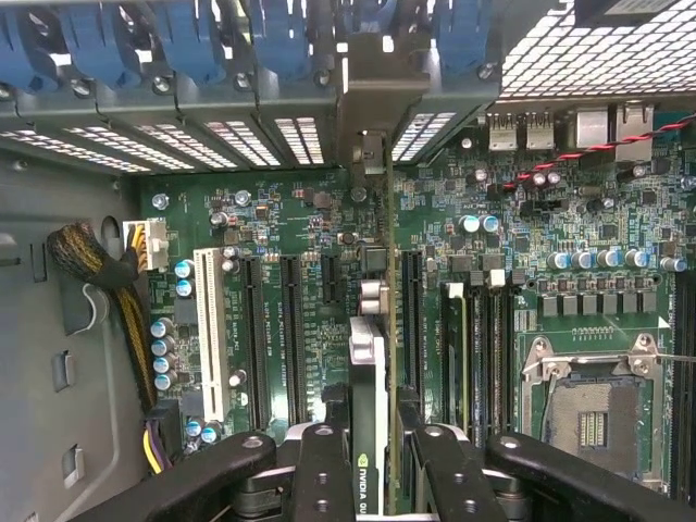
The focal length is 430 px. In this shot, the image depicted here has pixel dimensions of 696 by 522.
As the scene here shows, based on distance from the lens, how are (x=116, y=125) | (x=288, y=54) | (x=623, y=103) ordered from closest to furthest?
(x=288, y=54), (x=116, y=125), (x=623, y=103)

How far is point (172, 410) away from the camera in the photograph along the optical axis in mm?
214

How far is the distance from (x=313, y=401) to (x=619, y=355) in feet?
0.526

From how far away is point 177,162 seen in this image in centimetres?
18.5

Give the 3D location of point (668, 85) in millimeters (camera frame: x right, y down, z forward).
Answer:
(128, -72, 169)

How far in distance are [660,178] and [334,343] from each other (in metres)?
0.188

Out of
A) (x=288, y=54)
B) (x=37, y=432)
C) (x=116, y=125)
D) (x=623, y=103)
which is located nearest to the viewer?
(x=288, y=54)

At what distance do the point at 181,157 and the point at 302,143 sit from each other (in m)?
0.053

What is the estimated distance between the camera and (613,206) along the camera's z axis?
218 millimetres

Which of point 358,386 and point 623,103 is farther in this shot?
point 623,103

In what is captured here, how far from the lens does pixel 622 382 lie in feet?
0.730

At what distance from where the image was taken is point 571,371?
223 millimetres

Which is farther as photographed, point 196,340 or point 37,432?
point 196,340

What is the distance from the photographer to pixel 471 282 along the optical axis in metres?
0.202

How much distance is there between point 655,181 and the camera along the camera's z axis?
8.58 inches

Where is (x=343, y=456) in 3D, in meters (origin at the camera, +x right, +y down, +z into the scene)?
(-0.001, 0.042, 0.095)

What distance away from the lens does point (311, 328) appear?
22.1 centimetres

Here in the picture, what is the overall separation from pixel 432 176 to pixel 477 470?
15.6cm

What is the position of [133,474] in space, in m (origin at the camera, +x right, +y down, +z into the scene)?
(-0.105, 0.102, 0.208)

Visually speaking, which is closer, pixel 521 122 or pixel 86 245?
pixel 86 245

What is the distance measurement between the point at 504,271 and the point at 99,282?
17.2cm

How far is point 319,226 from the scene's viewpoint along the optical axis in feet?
0.713

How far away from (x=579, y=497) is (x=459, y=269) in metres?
0.141
